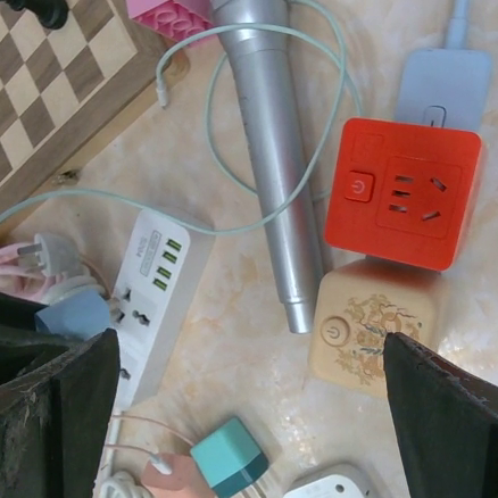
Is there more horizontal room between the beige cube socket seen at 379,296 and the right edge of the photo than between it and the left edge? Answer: no
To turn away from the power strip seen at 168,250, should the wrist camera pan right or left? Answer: right
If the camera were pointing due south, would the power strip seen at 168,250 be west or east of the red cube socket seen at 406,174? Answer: east
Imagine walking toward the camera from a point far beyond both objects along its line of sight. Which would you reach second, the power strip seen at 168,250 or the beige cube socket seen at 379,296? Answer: the beige cube socket
